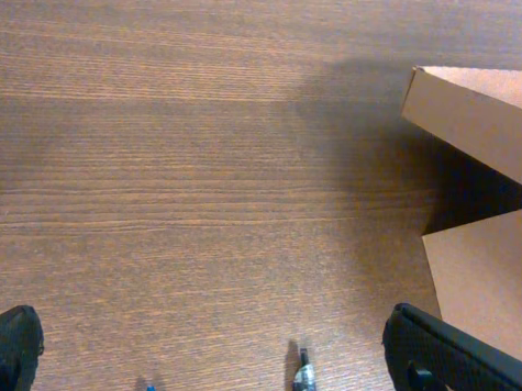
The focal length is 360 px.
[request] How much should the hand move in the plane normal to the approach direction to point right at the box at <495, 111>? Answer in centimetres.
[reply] Right: 16.8 centimetres; up: 2.6 centimetres
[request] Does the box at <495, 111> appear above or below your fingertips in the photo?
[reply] Above
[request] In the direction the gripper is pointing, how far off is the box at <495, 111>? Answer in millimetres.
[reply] 145 millimetres
